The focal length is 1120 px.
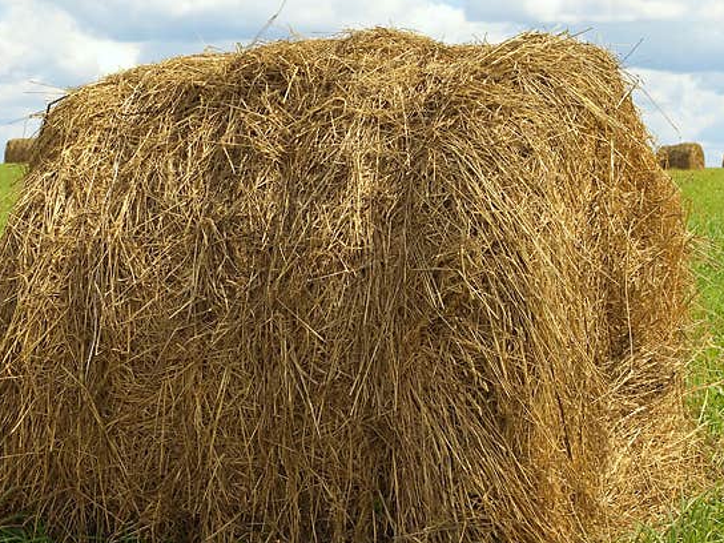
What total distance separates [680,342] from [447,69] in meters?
2.68

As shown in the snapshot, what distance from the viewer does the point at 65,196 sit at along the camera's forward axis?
487cm

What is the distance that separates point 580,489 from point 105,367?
6.81 ft

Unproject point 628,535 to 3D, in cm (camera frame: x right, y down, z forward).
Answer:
(119, 118, 496)

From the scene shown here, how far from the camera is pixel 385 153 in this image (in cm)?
452

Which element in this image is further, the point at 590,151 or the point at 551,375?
the point at 590,151

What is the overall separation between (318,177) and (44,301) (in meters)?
1.30

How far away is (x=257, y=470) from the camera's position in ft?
15.1

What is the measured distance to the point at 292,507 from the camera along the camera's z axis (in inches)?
182

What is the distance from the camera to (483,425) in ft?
14.4

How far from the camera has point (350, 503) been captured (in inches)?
182

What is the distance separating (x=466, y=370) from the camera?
4.32 m

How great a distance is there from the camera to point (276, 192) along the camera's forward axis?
4.61m

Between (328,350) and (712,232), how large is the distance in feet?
35.4

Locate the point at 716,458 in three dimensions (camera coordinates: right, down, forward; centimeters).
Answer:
(198, 105, 627)

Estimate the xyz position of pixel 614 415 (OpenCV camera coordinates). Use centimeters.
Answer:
(130, 75, 580)

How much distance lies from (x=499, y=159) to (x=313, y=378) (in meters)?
1.14

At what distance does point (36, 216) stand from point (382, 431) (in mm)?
1778

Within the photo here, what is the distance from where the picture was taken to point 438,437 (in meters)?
4.33
